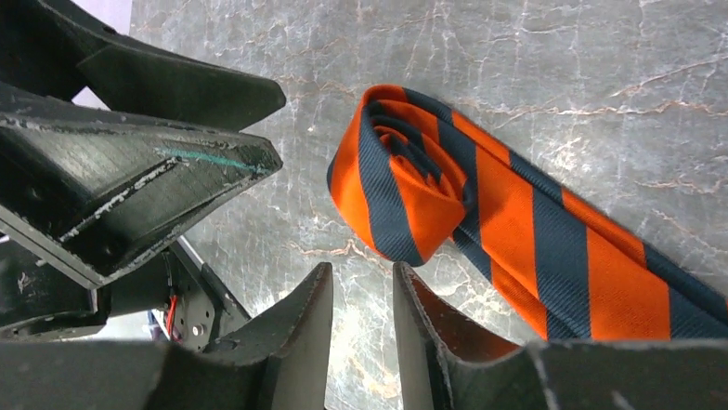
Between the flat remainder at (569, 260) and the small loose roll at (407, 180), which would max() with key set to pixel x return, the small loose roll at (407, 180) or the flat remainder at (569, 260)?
The flat remainder.
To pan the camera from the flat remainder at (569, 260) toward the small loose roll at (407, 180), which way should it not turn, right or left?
Right.
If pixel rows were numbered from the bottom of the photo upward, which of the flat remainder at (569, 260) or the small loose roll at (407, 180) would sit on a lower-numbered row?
The flat remainder.
